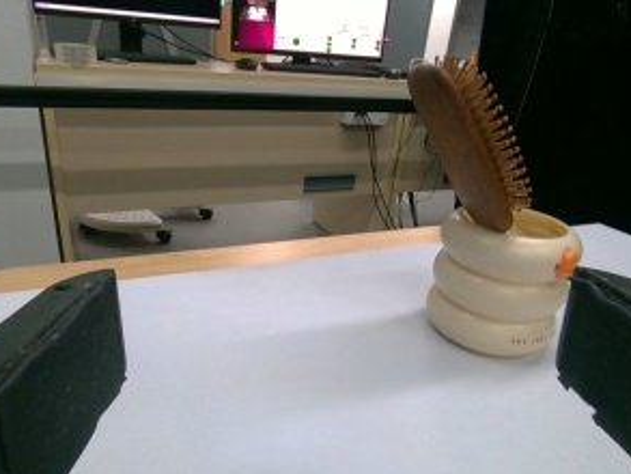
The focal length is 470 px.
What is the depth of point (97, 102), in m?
1.007
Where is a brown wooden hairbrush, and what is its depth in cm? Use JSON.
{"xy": [455, 100], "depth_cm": 28.6}
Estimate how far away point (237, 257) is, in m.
0.541
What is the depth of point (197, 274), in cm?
45.8
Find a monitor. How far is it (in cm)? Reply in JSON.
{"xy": [309, 31], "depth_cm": 176.3}
